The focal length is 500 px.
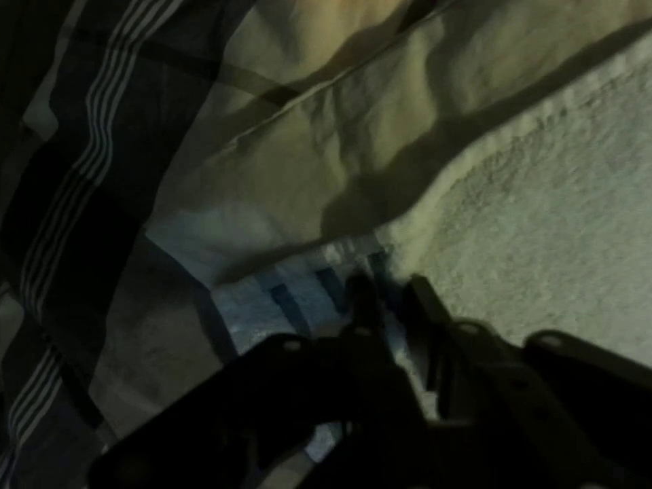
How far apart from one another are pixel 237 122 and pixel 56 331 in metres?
0.161

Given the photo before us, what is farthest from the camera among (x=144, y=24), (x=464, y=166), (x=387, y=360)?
(x=144, y=24)

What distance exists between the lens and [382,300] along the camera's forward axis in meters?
0.163

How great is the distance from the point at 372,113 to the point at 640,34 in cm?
8.7

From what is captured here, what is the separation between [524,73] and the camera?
0.171m

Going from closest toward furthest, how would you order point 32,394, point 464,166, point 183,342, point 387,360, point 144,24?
point 387,360 < point 464,166 < point 183,342 < point 144,24 < point 32,394

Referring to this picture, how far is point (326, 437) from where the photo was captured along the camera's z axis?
0.611 ft

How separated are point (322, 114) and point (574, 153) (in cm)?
8.5

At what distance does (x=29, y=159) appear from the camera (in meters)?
0.339

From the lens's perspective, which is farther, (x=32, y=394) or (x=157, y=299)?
(x=32, y=394)

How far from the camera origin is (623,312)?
0.174 meters

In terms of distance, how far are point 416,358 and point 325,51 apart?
131 mm

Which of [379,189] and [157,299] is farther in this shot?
[157,299]

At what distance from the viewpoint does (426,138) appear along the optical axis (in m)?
0.176

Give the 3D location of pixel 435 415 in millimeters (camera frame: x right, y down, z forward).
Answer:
(35, 56, 165)

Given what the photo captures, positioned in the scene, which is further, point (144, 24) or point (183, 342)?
point (144, 24)

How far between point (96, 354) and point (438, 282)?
0.178m

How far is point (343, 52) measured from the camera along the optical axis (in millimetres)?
210

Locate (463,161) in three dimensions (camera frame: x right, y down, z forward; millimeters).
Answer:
(43, -26, 159)

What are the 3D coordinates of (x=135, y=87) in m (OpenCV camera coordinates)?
(-0.100, -0.082, 0.257)

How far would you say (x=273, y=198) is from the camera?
175 millimetres

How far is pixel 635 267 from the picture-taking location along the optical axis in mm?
170

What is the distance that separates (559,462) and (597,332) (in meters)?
0.113
